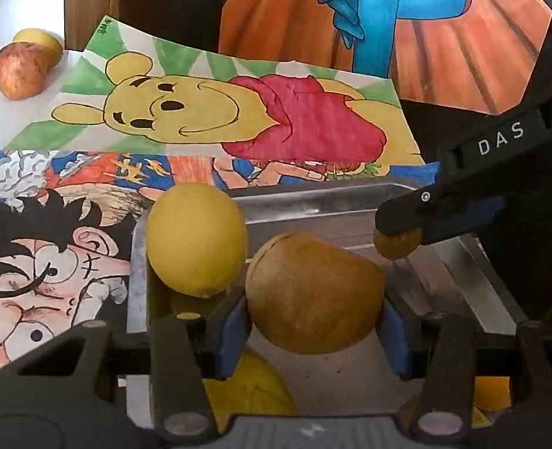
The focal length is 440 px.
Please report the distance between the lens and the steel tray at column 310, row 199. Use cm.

28.1

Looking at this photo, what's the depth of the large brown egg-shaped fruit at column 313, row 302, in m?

0.123

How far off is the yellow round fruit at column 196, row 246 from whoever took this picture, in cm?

20.2

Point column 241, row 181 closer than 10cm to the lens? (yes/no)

No

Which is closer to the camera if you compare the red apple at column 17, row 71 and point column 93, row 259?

point column 93, row 259

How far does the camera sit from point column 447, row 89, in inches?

28.3

